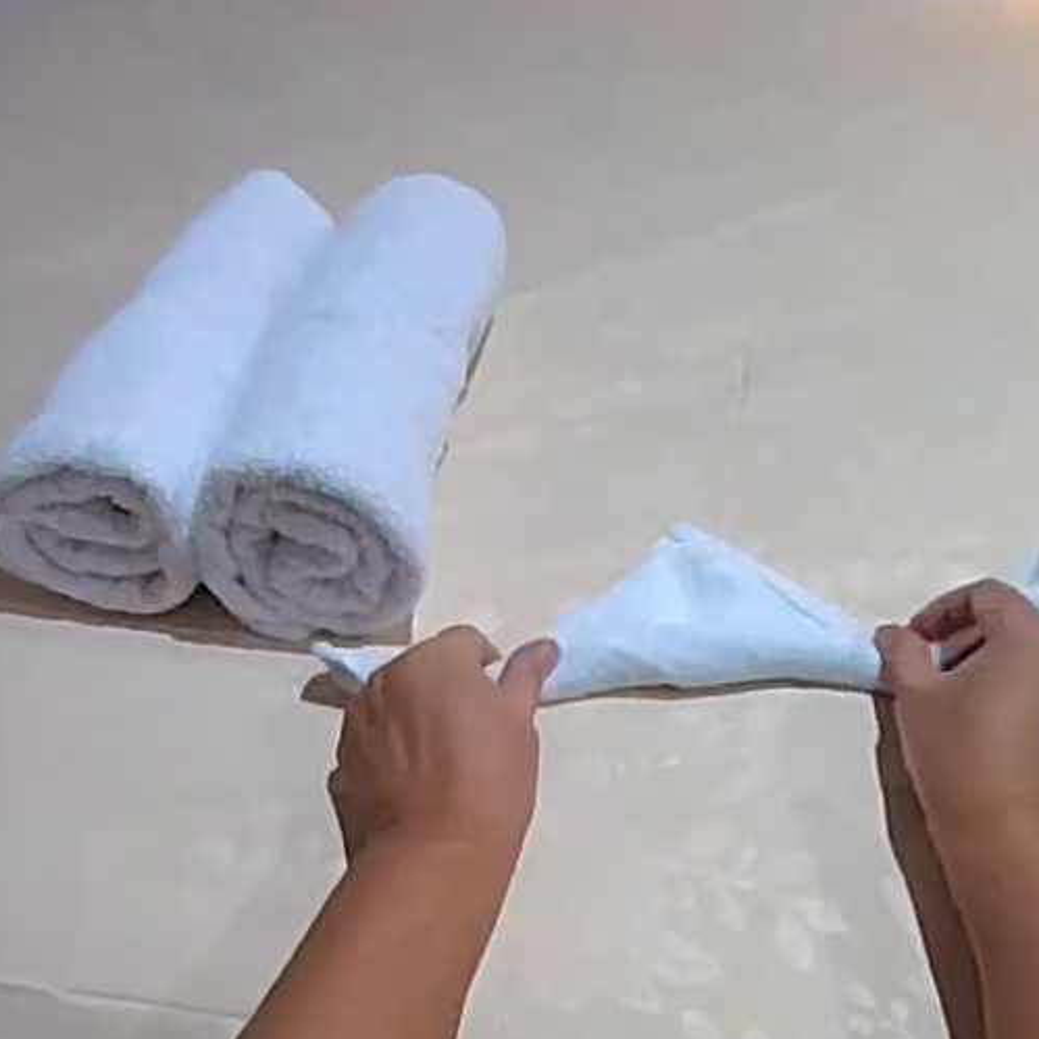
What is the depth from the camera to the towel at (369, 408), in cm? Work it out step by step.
Edges: (404, 174), (284, 640)
True span across the line of sight ≈ 26.7 cm
Apparent span = √((404 − 284)² + (640 − 174)²) = 481 px
Focal length ≈ 1160 px
Distance from the camera = focal length × true span ÷ apparent span = 1160 × 26.7 ÷ 481 = 64.4 cm
